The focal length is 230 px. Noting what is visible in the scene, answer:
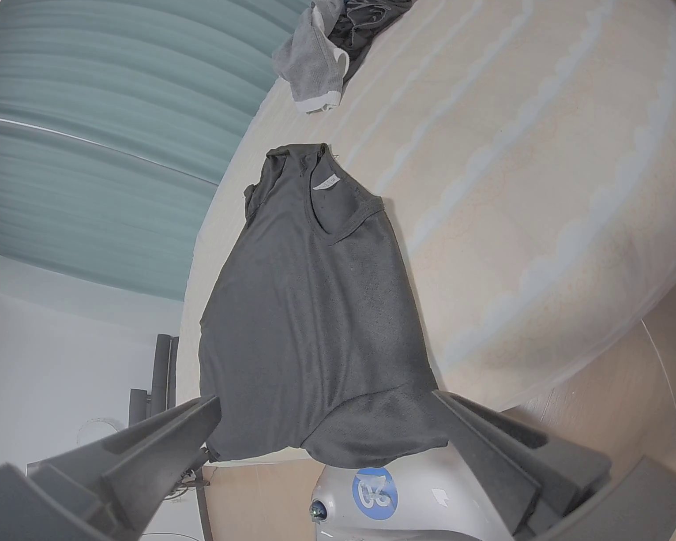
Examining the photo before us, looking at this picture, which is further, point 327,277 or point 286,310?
point 286,310

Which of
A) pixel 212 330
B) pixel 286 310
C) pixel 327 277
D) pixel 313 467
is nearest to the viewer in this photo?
pixel 327 277

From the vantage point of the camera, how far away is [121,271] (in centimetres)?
173.4

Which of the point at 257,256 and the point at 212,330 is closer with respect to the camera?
the point at 257,256

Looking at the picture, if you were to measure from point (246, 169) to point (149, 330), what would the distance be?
232.9cm

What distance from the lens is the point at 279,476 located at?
805mm

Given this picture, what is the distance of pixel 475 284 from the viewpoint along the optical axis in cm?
12.7

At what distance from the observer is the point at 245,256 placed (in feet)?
1.46

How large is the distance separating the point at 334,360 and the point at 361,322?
0.05 m

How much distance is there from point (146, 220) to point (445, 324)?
7.306 feet

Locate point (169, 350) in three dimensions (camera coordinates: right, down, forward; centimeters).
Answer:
(-180.0, 84.8, 198.2)

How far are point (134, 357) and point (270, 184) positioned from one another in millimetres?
2537

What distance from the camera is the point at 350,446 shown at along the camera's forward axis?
16.5cm

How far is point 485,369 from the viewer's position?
0.12m

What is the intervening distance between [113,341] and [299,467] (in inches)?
89.82

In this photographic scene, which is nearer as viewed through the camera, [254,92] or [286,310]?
[286,310]

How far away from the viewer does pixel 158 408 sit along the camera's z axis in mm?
1552

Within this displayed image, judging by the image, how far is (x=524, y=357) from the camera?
0.10m

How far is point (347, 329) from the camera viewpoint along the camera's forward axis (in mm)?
190

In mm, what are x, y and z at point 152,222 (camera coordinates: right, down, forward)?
(-1570, -433, 1567)

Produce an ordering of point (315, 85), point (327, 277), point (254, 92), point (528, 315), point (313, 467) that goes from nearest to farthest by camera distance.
1. point (528, 315)
2. point (327, 277)
3. point (315, 85)
4. point (313, 467)
5. point (254, 92)

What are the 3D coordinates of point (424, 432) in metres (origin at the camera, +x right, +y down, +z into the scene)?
(0.058, 0.103, 0.124)

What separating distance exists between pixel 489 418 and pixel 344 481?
0.42 meters
